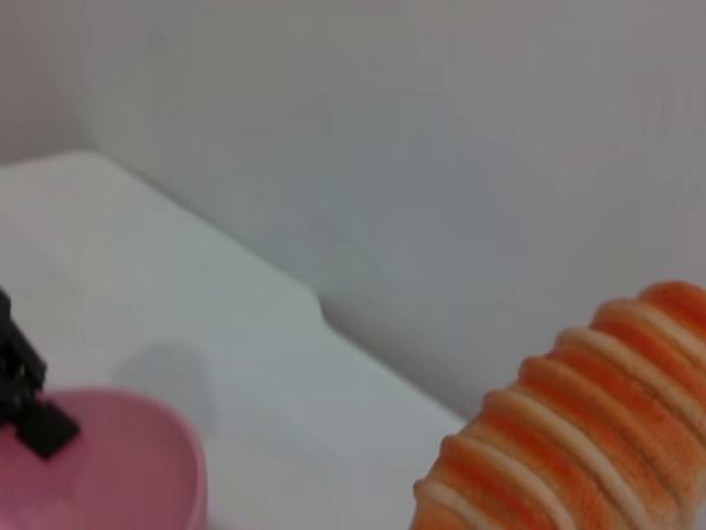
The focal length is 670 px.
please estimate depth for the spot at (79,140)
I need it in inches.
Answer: ~29 in
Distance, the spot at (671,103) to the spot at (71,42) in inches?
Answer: ~23 in
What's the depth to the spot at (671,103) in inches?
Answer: ~12 in
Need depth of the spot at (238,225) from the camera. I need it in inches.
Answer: ~24 in
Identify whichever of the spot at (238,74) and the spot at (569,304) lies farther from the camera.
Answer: the spot at (238,74)
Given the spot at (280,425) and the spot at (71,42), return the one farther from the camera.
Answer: the spot at (71,42)
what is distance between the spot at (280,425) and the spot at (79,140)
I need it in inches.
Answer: ~19 in
